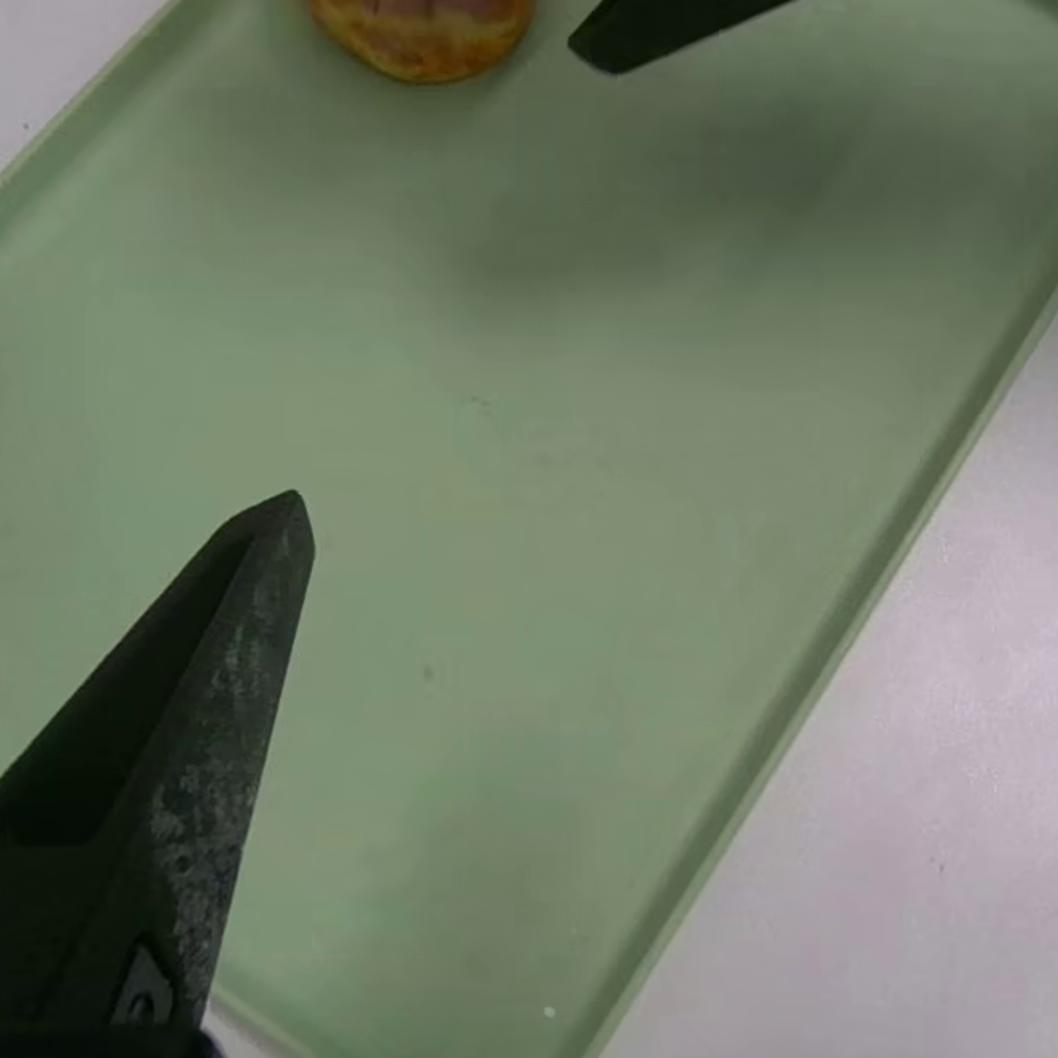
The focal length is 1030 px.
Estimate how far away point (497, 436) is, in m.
0.284
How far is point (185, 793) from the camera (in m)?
0.084
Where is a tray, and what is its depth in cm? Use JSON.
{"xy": [606, 322], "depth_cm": 29.4}
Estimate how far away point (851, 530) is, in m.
0.281
